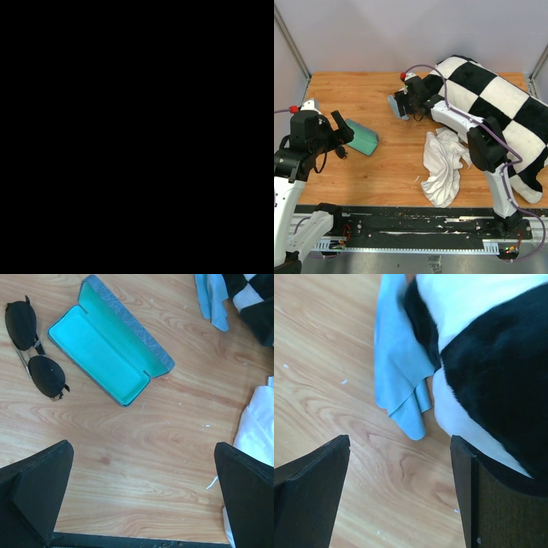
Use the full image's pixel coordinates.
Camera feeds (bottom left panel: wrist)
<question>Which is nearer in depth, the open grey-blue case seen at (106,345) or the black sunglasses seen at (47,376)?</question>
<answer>black sunglasses</answer>
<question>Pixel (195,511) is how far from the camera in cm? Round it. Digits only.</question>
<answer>44</answer>
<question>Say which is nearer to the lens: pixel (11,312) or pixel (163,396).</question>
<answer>pixel (11,312)</answer>
